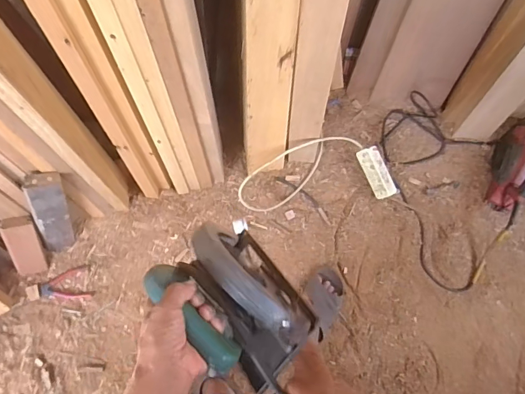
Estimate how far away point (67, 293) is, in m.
1.225
